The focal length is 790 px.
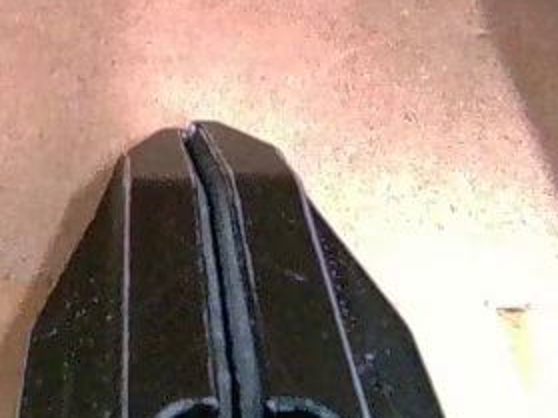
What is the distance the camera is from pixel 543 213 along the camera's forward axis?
0.111 m

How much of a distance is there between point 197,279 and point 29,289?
28mm

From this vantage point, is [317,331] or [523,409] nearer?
[317,331]

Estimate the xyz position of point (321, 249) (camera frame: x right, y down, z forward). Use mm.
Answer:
(3, 3, 73)

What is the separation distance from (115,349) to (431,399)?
2.5 cm

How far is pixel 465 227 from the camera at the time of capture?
107 millimetres

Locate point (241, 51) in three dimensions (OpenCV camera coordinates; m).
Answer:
(-0.006, -0.023, 0.115)

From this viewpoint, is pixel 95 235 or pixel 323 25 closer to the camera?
pixel 95 235

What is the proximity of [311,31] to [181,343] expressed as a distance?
0.225 feet

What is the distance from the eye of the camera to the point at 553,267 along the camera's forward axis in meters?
0.107

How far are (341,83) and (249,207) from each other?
1.84 inches

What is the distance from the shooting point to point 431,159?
0.112m

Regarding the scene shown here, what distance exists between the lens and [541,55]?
0.418 feet

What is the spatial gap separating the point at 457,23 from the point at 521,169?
0.089ft

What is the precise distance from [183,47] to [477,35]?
0.153ft

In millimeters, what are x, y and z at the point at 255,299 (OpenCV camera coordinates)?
(-2, 7, 67)

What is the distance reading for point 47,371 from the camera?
0.062 meters

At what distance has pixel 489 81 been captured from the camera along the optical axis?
0.401 ft

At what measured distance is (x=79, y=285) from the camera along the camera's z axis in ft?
0.223

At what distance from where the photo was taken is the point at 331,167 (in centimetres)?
10.8

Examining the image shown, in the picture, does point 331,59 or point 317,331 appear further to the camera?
point 331,59
